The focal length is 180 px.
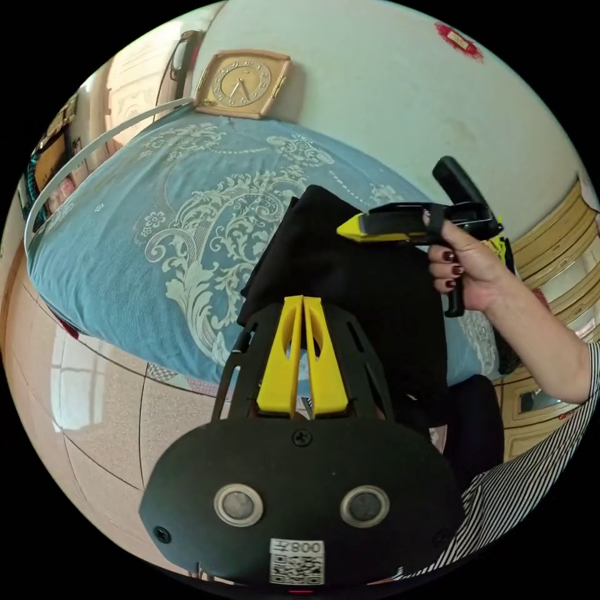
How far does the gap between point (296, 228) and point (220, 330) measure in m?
0.20

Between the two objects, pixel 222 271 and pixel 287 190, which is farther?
pixel 287 190

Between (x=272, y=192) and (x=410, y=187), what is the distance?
972 mm

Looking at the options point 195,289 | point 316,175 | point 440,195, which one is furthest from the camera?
point 440,195

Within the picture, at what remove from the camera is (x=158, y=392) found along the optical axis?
676 mm

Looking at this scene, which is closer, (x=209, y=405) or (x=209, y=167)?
(x=209, y=167)

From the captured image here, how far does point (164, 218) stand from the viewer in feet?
0.88

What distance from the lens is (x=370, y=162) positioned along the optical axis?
73.4 cm

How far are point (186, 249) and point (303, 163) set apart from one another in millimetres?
504

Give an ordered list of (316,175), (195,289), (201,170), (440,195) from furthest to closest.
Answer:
1. (440,195)
2. (316,175)
3. (201,170)
4. (195,289)

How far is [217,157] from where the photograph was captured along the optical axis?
382mm

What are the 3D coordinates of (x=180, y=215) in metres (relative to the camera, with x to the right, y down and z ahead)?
(-0.248, -0.188, 0.285)

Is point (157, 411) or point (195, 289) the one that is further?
point (157, 411)

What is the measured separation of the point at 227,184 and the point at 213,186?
3.7 cm

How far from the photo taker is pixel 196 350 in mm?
229

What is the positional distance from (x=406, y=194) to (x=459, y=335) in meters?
0.76

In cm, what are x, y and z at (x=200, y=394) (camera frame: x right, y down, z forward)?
(-52.4, 45.3, 76.2)

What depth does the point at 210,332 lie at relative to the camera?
0.782ft

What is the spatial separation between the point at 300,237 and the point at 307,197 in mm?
100

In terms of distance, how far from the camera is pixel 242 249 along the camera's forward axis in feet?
1.00

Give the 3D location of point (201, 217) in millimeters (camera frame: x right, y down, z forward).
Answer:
(-202, -180, 298)

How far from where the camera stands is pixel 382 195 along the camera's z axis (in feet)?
1.96

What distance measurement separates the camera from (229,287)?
0.27 metres
